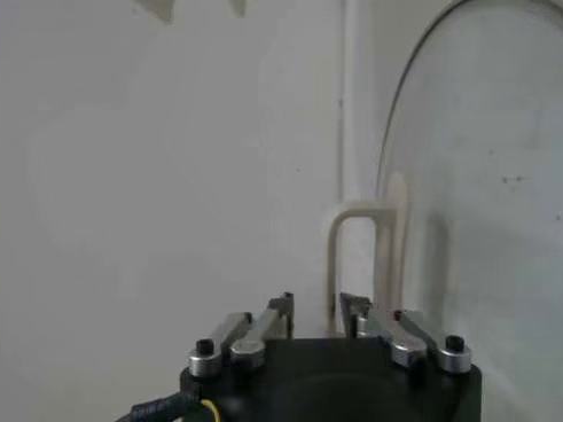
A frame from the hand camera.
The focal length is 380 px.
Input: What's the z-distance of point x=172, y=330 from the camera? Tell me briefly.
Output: Point x=172, y=330 has a depth from the camera of 27 in.
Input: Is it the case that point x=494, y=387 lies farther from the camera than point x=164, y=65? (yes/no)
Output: no
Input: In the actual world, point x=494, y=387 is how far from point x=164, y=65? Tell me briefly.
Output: A straight line from point x=494, y=387 to point x=164, y=65 would be 23 in long.
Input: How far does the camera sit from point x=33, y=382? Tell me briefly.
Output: The distance between the lens and point x=33, y=382 is 28 in.
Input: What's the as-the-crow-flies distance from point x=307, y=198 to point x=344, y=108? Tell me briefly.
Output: The segment joining point x=307, y=198 and point x=344, y=108 has a length of 6 in.
